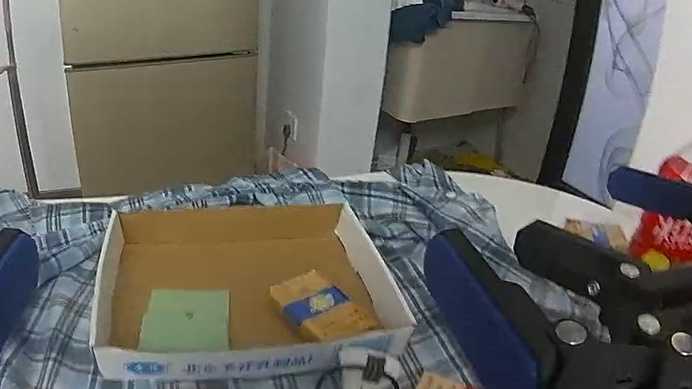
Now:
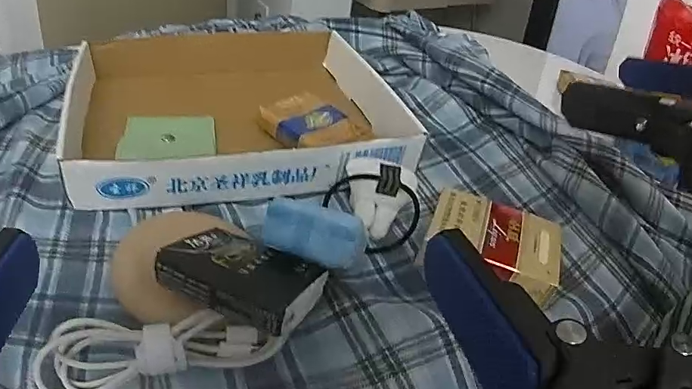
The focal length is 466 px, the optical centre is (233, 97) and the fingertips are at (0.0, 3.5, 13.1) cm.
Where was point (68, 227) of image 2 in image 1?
out of view
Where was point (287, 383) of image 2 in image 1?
out of view
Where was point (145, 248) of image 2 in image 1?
out of view
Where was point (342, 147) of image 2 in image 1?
[337, 340]
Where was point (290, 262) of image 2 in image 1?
out of view
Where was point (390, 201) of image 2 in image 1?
[373, 386]
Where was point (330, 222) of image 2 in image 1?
out of view
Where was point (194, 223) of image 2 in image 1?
out of view
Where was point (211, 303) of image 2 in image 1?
out of view
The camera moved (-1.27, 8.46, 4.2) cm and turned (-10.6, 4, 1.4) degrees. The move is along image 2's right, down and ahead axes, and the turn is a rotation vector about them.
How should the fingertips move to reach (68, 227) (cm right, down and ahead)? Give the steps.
Match in image 1: out of view, so can't triangulate
Depth ≈ 26.8 cm
Right of the camera ≈ -10.2 cm
Down from the camera ≈ 8.1 cm
From the fingertips = (right, down, depth) - fingertips = (-10.2, 8.1, 26.8) - (0.0, 3.5, 13.1) = (-10.2, 4.6, 13.7) cm
Between the fingers? no
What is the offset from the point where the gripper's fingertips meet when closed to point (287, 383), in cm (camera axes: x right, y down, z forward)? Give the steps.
Match in image 1: out of view, so can't triangulate
Depth ≈ 18.1 cm
Right of the camera ≈ 2.5 cm
Down from the camera ≈ 13.0 cm
From the fingertips = (right, down, depth) - fingertips = (2.5, 13.0, 18.1) - (0.0, 3.5, 13.1) = (2.5, 9.5, 5.0) cm
Between the fingers? no
